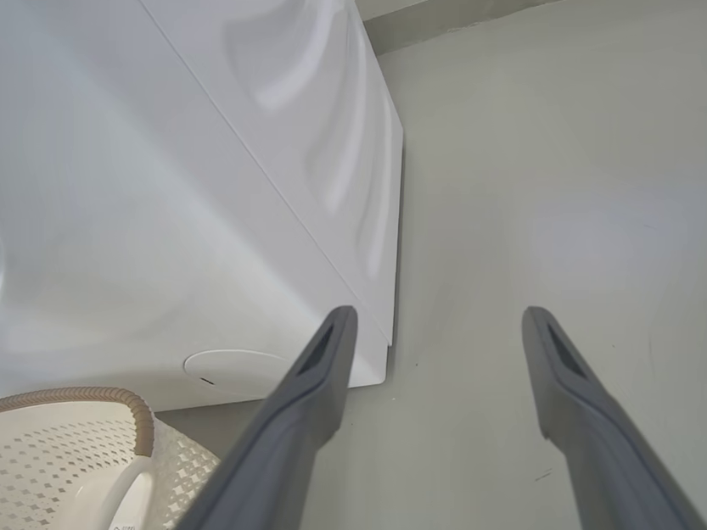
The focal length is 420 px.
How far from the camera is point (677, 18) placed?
22.42 inches

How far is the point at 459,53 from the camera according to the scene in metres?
0.764

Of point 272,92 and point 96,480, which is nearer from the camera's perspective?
point 272,92

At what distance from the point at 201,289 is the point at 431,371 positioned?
225 mm

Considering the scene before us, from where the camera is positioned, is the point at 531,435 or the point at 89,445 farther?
the point at 89,445

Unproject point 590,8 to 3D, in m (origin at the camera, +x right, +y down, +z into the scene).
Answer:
(0.437, -0.482, 0.691)

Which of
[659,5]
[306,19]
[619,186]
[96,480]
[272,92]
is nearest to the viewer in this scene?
[272,92]

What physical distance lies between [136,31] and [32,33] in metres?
0.042

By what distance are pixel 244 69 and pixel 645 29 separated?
68.0 cm

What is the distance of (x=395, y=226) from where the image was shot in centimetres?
49.5

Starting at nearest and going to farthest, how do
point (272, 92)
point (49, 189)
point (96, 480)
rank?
point (49, 189)
point (272, 92)
point (96, 480)

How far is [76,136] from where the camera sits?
19.0 cm

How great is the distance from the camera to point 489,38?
2.503ft

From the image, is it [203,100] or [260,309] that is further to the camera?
[260,309]

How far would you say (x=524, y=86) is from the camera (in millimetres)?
620

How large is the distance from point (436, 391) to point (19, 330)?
33.5 cm

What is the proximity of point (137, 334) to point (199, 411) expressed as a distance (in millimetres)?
182

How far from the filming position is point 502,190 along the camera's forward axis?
0.502 meters

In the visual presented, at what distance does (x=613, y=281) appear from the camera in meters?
0.368

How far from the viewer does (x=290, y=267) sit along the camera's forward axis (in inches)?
10.78

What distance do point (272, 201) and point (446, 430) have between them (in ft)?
0.804

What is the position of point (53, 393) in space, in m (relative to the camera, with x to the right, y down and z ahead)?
(-0.252, 0.109, 0.394)

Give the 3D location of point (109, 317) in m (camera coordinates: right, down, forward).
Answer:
(-0.168, 0.036, 0.321)
